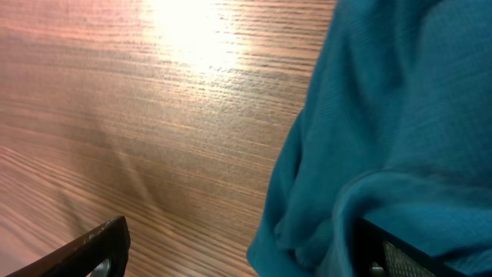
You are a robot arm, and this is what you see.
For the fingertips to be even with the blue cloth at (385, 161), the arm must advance 4.1 centimetres.
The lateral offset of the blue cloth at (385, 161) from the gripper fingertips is 7.4 centimetres right.
